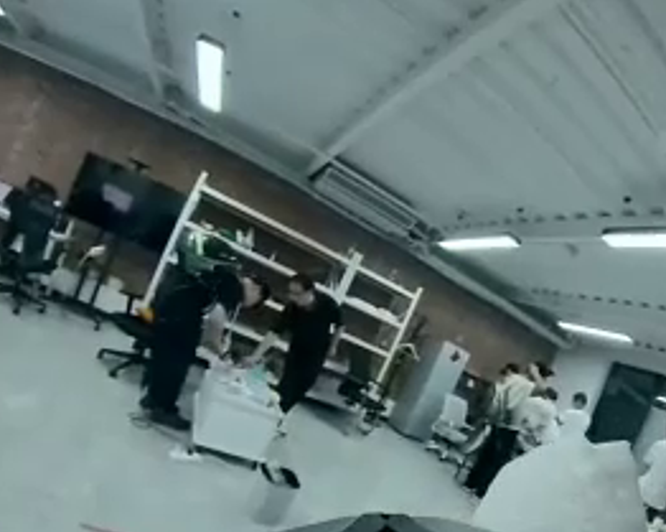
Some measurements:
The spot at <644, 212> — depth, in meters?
2.425 meters
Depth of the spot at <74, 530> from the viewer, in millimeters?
1129 millimeters
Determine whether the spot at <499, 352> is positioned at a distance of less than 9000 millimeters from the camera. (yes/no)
Yes
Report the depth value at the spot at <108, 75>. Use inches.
162.1 inches
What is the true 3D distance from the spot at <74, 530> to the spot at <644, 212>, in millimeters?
3899 millimeters
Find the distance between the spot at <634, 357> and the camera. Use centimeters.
390.4 centimeters
